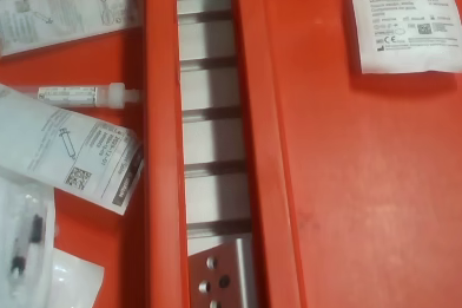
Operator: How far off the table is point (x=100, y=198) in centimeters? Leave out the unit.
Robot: 2.7
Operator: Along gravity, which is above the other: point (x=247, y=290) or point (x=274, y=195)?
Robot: point (x=274, y=195)
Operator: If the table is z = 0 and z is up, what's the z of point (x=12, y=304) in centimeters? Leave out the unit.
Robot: 5.8
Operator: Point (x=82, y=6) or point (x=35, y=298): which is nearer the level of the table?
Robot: point (x=82, y=6)
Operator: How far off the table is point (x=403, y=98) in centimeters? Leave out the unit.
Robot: 0.0
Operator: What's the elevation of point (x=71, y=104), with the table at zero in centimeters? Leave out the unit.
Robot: 1.5
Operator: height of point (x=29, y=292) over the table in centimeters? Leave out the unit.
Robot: 5.2
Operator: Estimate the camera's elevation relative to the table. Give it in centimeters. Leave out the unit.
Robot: 44.9
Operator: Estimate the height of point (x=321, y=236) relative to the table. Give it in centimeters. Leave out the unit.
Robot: 0.0
